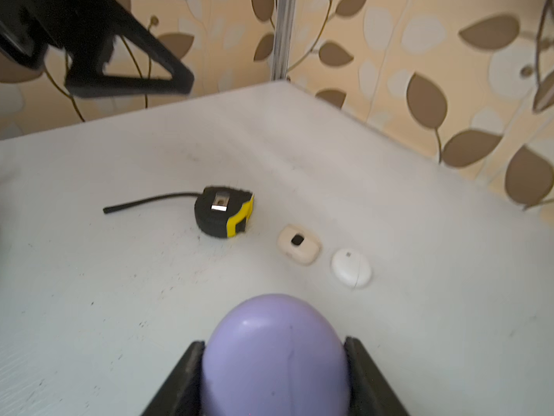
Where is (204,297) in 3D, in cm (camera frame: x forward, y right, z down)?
(28.1, -7.8, 9.1)

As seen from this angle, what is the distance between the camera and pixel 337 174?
477 mm

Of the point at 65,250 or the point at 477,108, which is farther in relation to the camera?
the point at 477,108

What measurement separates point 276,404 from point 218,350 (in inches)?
0.86

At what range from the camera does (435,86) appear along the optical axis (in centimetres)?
53.2

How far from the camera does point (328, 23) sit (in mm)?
649

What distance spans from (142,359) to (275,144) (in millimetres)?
397

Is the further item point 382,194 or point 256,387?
point 382,194

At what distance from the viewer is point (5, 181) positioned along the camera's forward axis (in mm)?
360

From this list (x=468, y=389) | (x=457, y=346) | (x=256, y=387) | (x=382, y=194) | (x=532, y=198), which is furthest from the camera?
(x=532, y=198)

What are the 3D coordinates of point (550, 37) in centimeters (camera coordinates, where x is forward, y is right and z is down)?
(40.0, 41.3, -24.2)

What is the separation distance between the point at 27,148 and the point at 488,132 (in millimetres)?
804

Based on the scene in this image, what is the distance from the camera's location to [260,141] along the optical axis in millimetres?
519

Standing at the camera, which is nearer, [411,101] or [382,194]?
[382,194]

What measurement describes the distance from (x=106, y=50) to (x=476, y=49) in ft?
1.886

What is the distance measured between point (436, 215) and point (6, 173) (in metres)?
0.654

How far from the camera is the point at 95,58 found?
0.563 feet

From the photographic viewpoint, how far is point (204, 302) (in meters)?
0.279

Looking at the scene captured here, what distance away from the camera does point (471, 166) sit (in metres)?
0.537

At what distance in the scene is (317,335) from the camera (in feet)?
0.271

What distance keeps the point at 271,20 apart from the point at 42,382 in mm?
818

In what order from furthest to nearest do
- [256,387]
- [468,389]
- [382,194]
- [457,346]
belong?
[382,194] > [457,346] > [468,389] > [256,387]

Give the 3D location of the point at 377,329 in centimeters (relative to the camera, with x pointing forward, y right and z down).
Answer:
(28.4, 10.8, 12.2)
